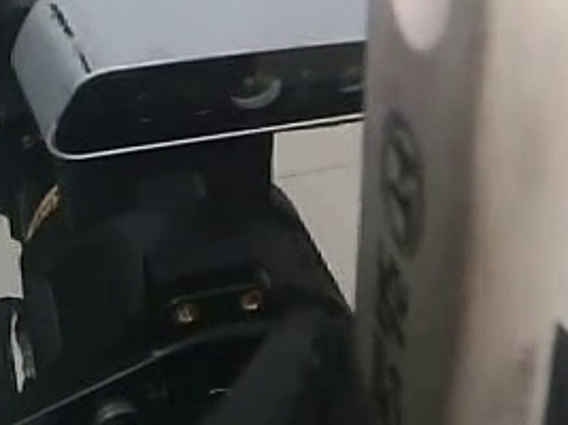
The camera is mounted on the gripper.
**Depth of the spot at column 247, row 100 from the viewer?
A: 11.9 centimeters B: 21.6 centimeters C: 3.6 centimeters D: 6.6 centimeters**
B

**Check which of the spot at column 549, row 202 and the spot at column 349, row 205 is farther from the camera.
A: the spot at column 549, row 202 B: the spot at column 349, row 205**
B

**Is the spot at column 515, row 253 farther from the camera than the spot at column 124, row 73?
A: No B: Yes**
A

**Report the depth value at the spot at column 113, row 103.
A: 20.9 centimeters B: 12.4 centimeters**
A

